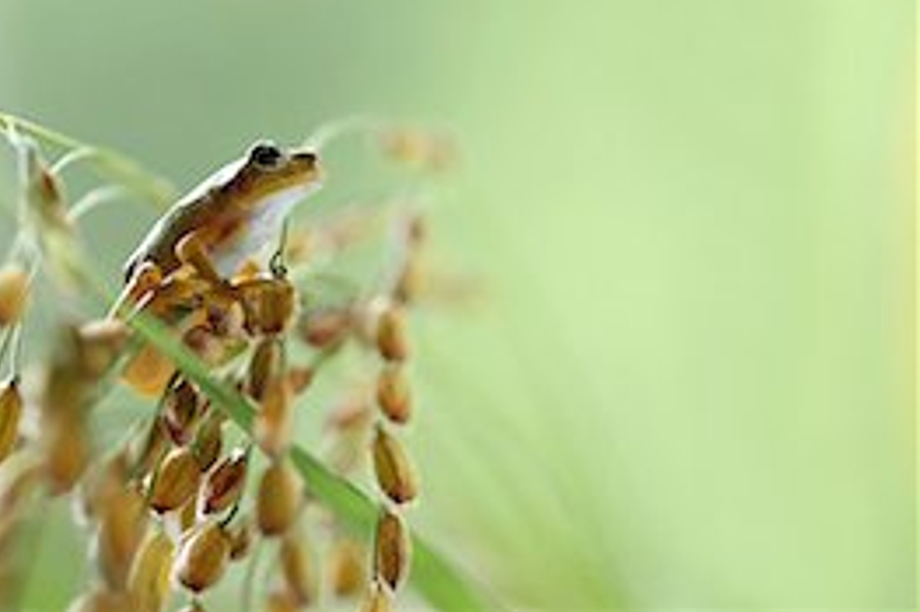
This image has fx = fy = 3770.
Estimate the frog located at (215, 246)'s real width, not how big it looks in the image. (Unit: mm) Digits only.
Answer: 9
depth from camera for the frog located at (215, 246)
(Unit: mm) Digits only.
Answer: 311
How much length does the frog located at (215, 246) have, in mm? Digits only.
Answer: 23
For the log: distance between the dry plant seed located at (120, 533) and the frog located at (215, 246), in mm? Digits only.
Answer: 36
In this picture, how far from the camera is the dry plant seed located at (120, 533), in mm? Digits only.
Answer: 279
